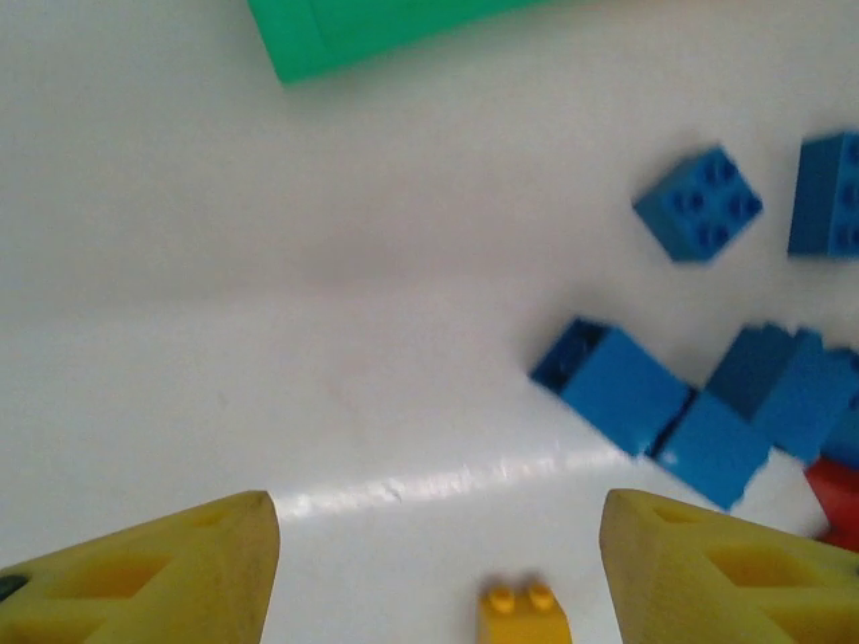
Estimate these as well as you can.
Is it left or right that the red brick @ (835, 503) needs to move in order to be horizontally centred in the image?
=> Left.
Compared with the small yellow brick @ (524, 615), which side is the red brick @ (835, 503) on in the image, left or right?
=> Right.
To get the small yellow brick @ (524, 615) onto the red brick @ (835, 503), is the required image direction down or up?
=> Up.
